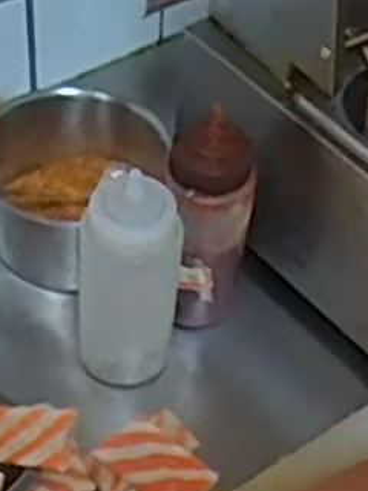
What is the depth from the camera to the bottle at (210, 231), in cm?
70.9
